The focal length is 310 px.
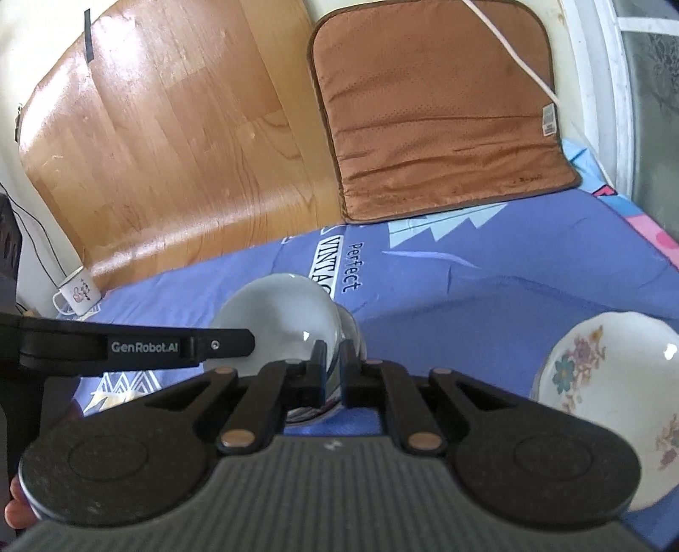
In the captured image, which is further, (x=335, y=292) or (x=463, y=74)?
(x=463, y=74)

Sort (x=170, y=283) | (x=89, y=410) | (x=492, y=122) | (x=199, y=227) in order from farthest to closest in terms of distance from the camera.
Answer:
(x=199, y=227), (x=170, y=283), (x=492, y=122), (x=89, y=410)

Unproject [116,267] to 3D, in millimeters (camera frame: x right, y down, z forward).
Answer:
(-510, -11, 632)

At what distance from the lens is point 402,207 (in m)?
0.423

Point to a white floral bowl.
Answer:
[606, 383]

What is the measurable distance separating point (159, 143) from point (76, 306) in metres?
0.410

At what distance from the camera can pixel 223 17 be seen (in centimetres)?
34.7

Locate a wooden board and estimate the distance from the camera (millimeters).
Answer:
[170, 149], 490 millimeters

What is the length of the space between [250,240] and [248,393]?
1.556 ft

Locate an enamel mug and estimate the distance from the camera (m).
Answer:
(78, 292), 0.538 m

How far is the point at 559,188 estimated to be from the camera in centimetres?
33.7

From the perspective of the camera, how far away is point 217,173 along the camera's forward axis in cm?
51.3

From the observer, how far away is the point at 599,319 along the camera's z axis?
0.135 metres

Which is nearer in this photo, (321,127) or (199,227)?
(321,127)

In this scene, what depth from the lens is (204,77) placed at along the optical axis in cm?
40.9

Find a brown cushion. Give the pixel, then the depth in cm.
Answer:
(436,106), 39.4 cm

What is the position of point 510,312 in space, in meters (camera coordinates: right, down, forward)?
(0.136, 0.030, 0.209)

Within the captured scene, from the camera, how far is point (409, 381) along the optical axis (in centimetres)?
8.5

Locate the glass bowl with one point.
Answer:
(276, 323)

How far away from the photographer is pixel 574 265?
0.218 metres

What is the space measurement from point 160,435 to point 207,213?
56.3 cm

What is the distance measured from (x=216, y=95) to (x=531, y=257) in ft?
1.613
